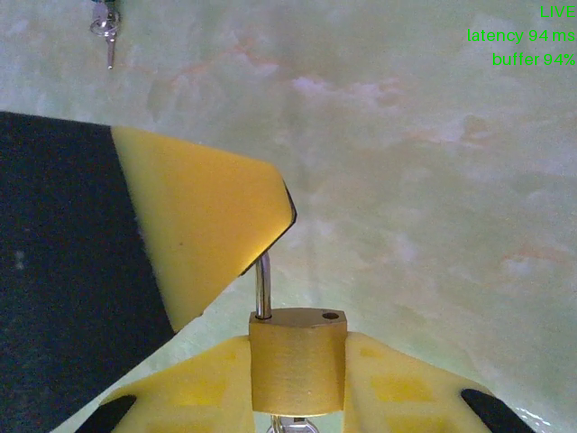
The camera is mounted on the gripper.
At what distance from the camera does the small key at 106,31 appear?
From the lens, the small key at 106,31 is about 18.2cm away.
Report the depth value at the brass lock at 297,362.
In this image, the depth of the brass lock at 297,362 is roughly 8.0cm.
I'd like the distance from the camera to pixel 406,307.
Pixel 406,307 has a depth from the camera of 11.6cm.
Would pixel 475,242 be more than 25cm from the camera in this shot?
No.
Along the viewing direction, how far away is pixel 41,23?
Looking through the camera, pixel 41,23 is about 22.3cm away.
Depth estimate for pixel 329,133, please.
Pixel 329,133 sits 12.8cm from the camera.
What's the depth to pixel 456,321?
In camera coordinates, pixel 456,321 has a depth of 10.9cm.
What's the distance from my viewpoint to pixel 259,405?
From the viewpoint of this photo, pixel 259,405 is 8.2cm away.
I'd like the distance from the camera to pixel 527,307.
From where the picture was taken, pixel 527,307 is about 9.9cm away.
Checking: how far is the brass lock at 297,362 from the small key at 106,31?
The brass lock at 297,362 and the small key at 106,31 sit about 19.3cm from each other.
